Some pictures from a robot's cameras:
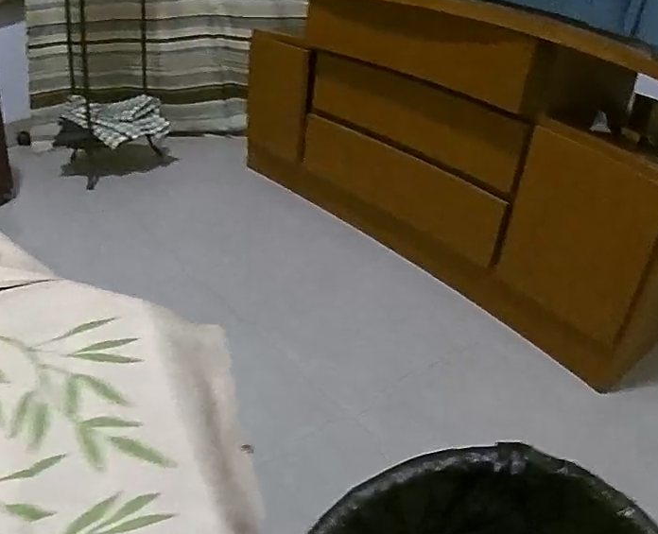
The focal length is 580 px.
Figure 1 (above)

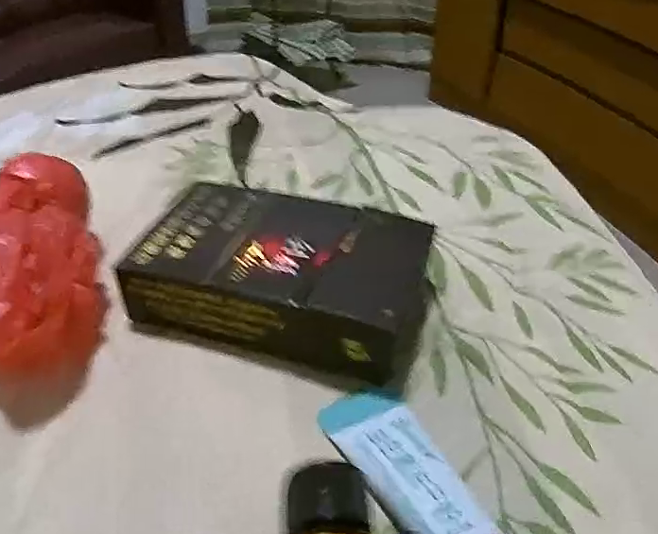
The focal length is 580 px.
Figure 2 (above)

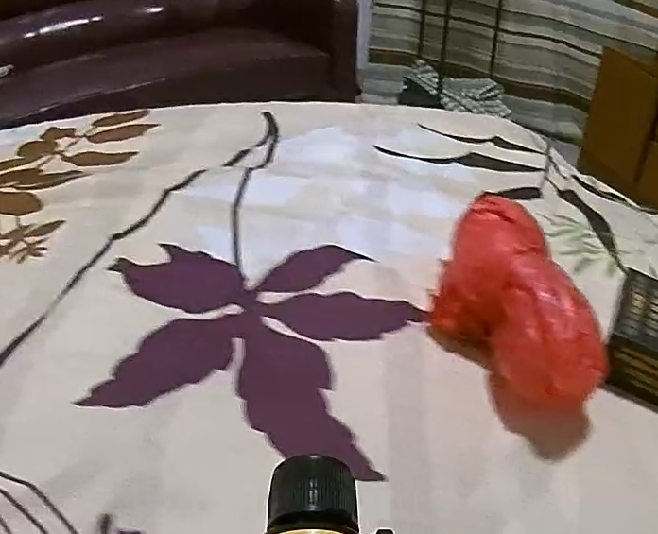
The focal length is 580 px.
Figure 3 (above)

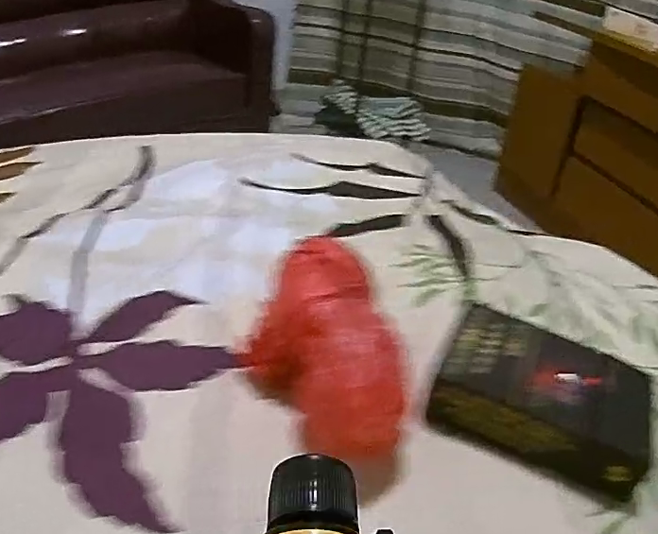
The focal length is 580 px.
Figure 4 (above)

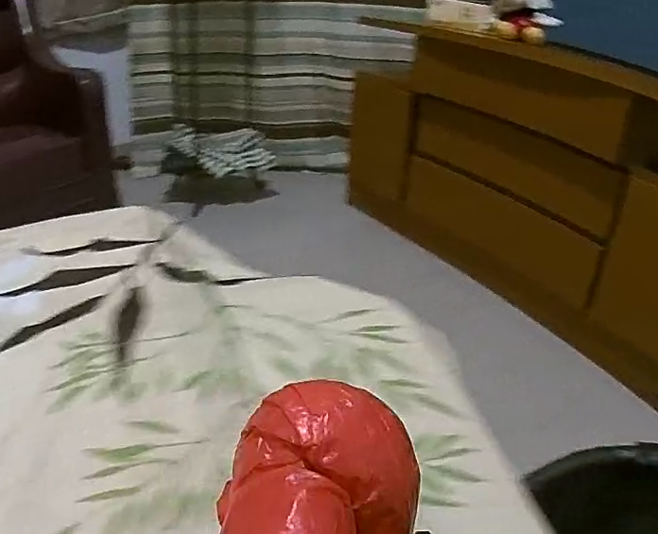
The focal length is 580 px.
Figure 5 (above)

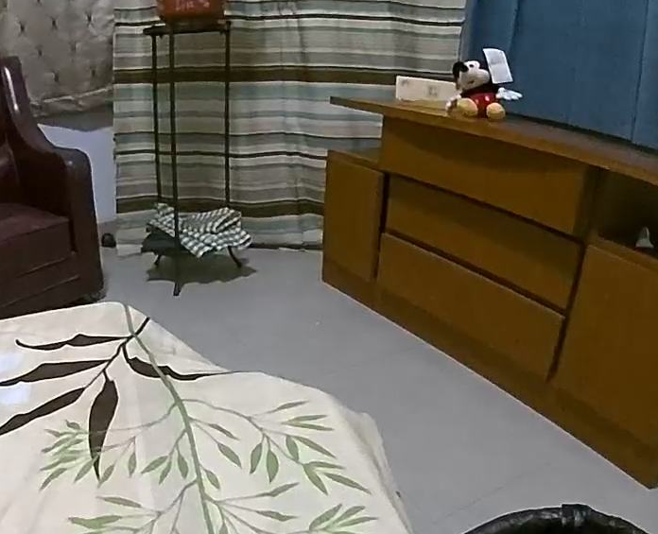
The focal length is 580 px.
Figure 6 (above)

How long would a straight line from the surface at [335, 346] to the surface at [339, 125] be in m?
0.99
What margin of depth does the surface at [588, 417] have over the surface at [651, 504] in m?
0.19
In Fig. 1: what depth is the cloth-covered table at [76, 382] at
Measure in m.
0.21
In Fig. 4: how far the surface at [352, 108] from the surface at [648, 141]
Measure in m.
1.03
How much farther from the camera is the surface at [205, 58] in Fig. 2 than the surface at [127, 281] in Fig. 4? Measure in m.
0.22
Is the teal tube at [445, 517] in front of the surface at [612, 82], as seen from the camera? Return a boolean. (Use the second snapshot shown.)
true
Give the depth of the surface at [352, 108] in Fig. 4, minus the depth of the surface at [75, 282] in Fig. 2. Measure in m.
1.88
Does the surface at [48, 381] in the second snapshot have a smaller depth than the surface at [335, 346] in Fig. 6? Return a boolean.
true
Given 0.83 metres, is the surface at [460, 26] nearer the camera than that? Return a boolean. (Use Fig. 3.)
false
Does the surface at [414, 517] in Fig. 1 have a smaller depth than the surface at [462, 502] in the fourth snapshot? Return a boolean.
false
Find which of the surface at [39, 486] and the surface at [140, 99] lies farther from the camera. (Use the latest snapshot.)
surface at [140, 99]
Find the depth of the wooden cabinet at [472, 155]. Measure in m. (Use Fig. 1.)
1.26
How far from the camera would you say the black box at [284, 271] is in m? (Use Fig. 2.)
0.17
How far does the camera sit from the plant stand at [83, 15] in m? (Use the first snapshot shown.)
1.75
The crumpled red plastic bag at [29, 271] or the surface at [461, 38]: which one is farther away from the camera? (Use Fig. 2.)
surface at [461, 38]
